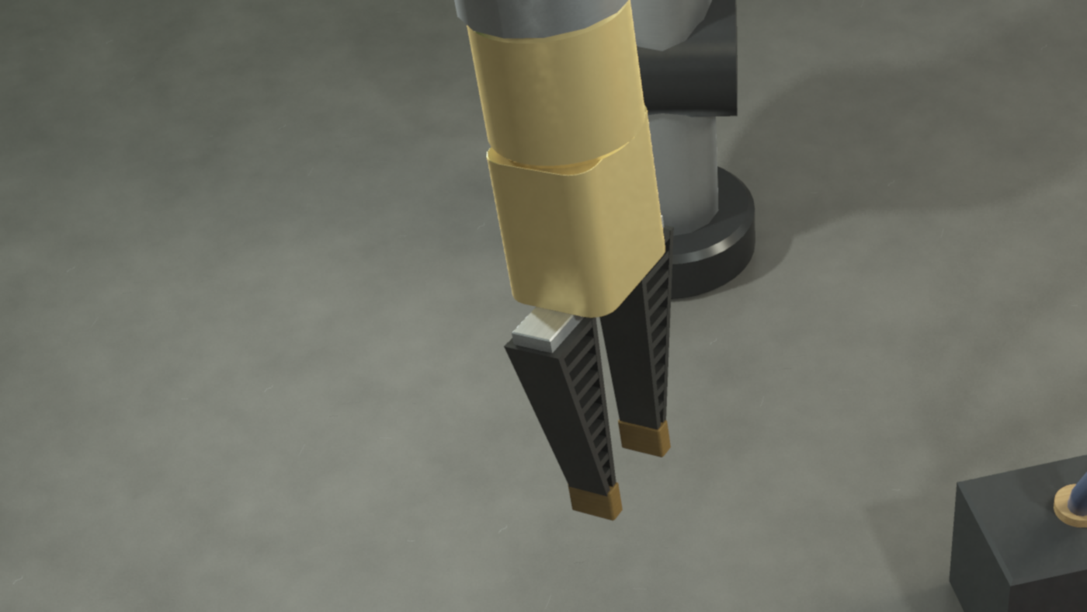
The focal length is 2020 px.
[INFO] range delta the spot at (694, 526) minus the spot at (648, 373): 0.31 metres
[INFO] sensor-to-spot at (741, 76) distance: 1.41 metres
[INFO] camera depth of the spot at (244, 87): 1.45 metres
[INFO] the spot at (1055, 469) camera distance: 1.00 metres
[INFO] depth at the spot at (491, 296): 1.26 metres
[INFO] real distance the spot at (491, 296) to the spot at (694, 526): 0.23 metres
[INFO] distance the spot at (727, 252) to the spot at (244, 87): 0.42 metres
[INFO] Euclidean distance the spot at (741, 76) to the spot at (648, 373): 0.65 metres
